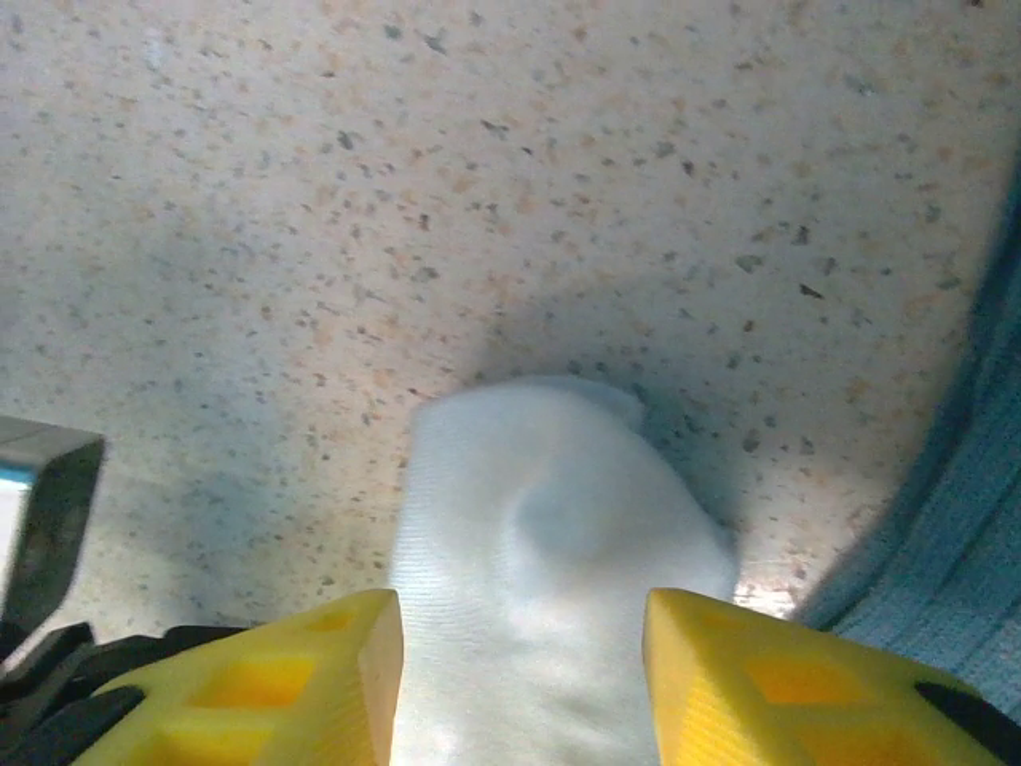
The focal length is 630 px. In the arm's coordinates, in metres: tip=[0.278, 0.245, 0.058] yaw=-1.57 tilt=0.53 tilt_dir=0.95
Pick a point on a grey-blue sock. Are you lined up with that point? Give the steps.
Grey-blue sock: at (957, 527)
Where the gripper would land: (594, 541)
Offset right in the picture ≈ 0.059 m
Offset up in the picture ≈ 0.011 m
Picture right, in the arm's axes = (cos(yaw), sin(yaw)) = (cos(-1.57), sin(-1.57)) = (0.001, -1.000)
Picture up, in the arm's axes = (-sin(yaw), cos(yaw)) = (1.000, 0.001)
Move = offset right × picture right + offset up × picture up = 0.059 × (0.001, -1.000) + 0.011 × (1.000, 0.001) = (0.011, -0.059) m
New position = tip + move = (0.278, 0.245) + (0.011, -0.059) = (0.289, 0.186) m
Distance to move = √(0.011² + (-0.059)²) = 0.060 m
Lined up (within 0.02 m)? 0.060 ≥ 0.02, so no
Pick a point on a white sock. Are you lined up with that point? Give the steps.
White sock: at (543, 543)
Where the gripper would land: (594, 541)
Offset right in the picture ≈ -0.011 m
Offset up in the picture ≈ -0.001 m
Picture right, in the arm's axes = (cos(yaw), sin(yaw)) = (cos(-1.57), sin(-1.57)) = (0.001, -1.000)
Picture up, in the arm's axes = (-sin(yaw), cos(yaw)) = (1.000, 0.001)
Move = offset right × picture right + offset up × picture up = -0.011 × (0.001, -1.000) + (-0.001) × (1.000, 0.001) = (-0.001, 0.011) m
New position = tip + move = (0.278, 0.245) + (-0.001, 0.011) = (0.277, 0.256) m
Distance to move = √((-0.001)² + 0.011²) = 0.011 m
Lined up (within 0.02 m)? 0.011 < 0.02, so yes
